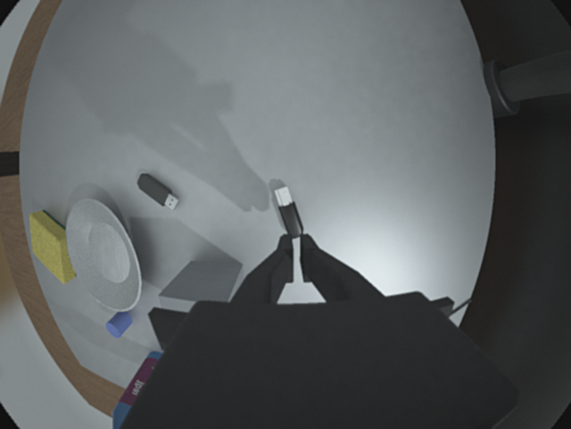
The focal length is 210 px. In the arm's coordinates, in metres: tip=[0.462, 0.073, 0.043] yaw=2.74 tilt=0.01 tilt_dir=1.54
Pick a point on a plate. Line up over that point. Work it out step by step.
Plate: pixel (103, 256)
Going straight down, the gripper lands at: (293, 235)
Offset right in the picture ≈ -0.245 m
Offset up in the picture ≈ -0.037 m
Picture right, in the arm's axes = (cos(yaw), sin(yaw)) = (cos(2.74), sin(2.74)) = (-0.920, 0.391)
Picture up, in the arm's axes = (-sin(yaw), cos(yaw)) = (-0.391, -0.920)
Move = offset right × picture right + offset up × picture up = -0.245 × (-0.920, 0.391) + (-0.037) × (-0.391, -0.920) = (0.240, -0.062) m
New position = tip + move = (0.462, 0.073) + (0.240, -0.062) = (0.702, 0.011) m
Length of the move = √(0.240² + (-0.062)²) = 0.248 m
Lined up before moving (within 0.02 m)? 0.248 ≥ 0.02, so no
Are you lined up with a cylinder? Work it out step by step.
Cylinder: pixel (119, 323)
Going straight down, the gripper lands at: (293, 235)
Offset right in the picture ≈ -0.232 m
Offset up in the picture ≈ -0.127 m
Picture right, in the arm's axes = (cos(yaw), sin(yaw)) = (cos(2.74), sin(2.74)) = (-0.920, 0.391)
Picture up, in the arm's axes = (-sin(yaw), cos(yaw)) = (-0.391, -0.920)
Move = offset right × picture right + offset up × picture up = -0.232 × (-0.920, 0.391) + (-0.127) × (-0.391, -0.920) = (0.263, 0.026) m
New position = tip + move = (0.462, 0.073) + (0.263, 0.026) = (0.725, 0.099) m
Length of the move = √(0.263² + 0.026²) = 0.264 m
Lined up (within 0.02 m)? 0.264 ≥ 0.02, so no
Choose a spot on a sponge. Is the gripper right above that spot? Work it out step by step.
Sponge: pixel (53, 245)
Going straight down, the gripper lands at: (293, 235)
Offset right in the picture ≈ -0.333 m
Offset up in the picture ≈ -0.019 m
Picture right, in the arm's axes = (cos(yaw), sin(yaw)) = (cos(2.74), sin(2.74)) = (-0.920, 0.391)
Picture up, in the arm's axes = (-sin(yaw), cos(yaw)) = (-0.391, -0.920)
Move = offset right × picture right + offset up × picture up = -0.333 × (-0.920, 0.391) + (-0.019) × (-0.391, -0.920) = (0.314, -0.113) m
New position = tip + move = (0.462, 0.073) + (0.314, -0.113) = (0.776, -0.040) m
Length of the move = √(0.314² + (-0.113)²) = 0.334 m
Lined up (within 0.02 m)? 0.334 ≥ 0.02, so no
